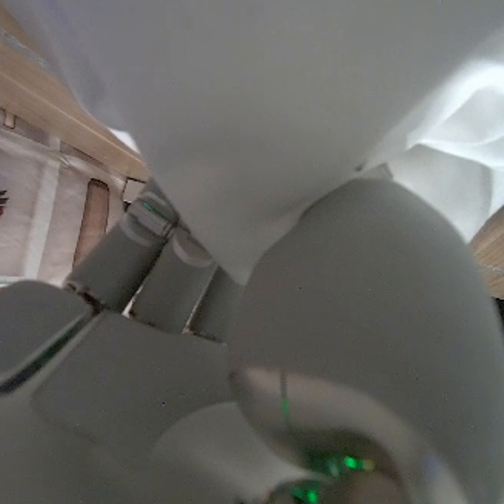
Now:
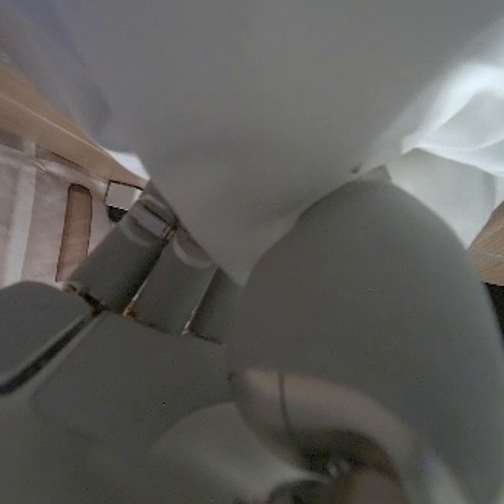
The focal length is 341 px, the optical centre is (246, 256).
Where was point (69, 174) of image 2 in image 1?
[90, 169]
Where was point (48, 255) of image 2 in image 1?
[66, 245]
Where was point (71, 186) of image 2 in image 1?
[91, 181]
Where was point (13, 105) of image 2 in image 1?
[43, 103]
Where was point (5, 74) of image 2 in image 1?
[39, 76]
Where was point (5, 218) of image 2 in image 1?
[28, 208]
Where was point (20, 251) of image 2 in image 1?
[41, 239]
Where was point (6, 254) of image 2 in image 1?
[28, 241]
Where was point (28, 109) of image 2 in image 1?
[56, 108]
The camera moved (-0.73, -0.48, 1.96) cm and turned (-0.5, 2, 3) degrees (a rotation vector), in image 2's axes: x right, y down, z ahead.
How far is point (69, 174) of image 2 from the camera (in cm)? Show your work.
Match in image 1: (90, 169)
Lens distortion: small, but non-square pixels can throw off triangulation
Depth ≈ 57.5 cm
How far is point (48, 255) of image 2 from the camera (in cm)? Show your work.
Match in image 1: (66, 245)
Lens distortion: small
With the camera's turn undone = (66, 245) rotated by (0.5, -2, -3) degrees = (50, 252)
Parallax in y = 252 - 255 = -3 px, too small to triangulate
Depth ≈ 56.4 cm
